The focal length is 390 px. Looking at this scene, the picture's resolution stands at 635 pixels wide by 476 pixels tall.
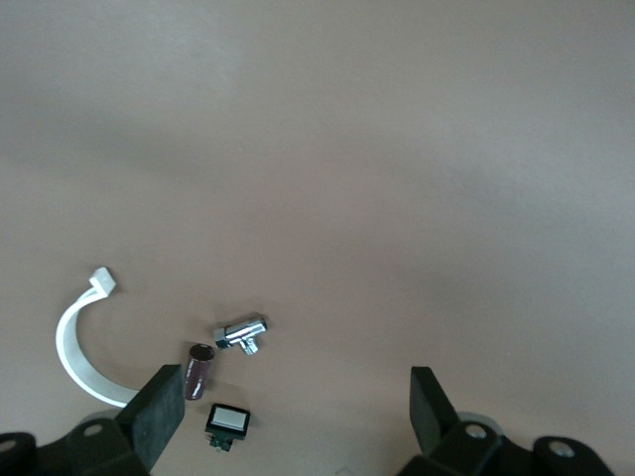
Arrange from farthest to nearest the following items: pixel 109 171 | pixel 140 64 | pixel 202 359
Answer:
pixel 202 359 > pixel 109 171 > pixel 140 64

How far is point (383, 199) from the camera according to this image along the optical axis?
40.2 cm

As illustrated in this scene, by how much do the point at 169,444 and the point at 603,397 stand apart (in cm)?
57.8

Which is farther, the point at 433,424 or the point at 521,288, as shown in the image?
the point at 521,288

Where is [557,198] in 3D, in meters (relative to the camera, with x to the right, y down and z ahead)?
(0.251, -0.046, 0.406)

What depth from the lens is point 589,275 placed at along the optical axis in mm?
438

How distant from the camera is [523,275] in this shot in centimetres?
43.6

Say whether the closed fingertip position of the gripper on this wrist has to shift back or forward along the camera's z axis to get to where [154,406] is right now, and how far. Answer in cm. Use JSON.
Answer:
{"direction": "back", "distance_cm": 4.1}

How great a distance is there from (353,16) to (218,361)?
0.400 metres

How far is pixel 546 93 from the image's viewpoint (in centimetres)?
36.8

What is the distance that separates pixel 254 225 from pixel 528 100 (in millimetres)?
299

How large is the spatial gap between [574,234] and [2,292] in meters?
0.640

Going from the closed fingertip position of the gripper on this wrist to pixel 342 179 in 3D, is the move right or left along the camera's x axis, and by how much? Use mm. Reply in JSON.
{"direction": "right", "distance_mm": 33}

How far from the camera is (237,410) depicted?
1.602 feet

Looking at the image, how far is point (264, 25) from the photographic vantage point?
0.343 m

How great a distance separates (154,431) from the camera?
124 millimetres

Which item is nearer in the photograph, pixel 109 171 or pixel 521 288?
pixel 109 171

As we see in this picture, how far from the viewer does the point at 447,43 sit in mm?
351

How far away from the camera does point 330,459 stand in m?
0.526

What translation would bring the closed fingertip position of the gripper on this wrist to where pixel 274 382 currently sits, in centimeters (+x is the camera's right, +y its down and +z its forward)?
(-4.7, 11.2, 31.4)

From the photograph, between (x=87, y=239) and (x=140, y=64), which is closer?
(x=140, y=64)

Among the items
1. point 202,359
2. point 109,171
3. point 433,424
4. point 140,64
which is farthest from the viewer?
point 202,359

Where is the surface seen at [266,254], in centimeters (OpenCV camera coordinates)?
(-5.9, 1.3, 41.9)

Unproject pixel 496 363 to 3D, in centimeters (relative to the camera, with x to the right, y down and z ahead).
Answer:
(22.0, 15.1, 47.7)

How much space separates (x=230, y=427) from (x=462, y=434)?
0.430 m

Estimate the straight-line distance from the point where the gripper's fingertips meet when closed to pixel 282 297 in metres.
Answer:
0.276

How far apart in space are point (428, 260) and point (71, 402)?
47.4 centimetres
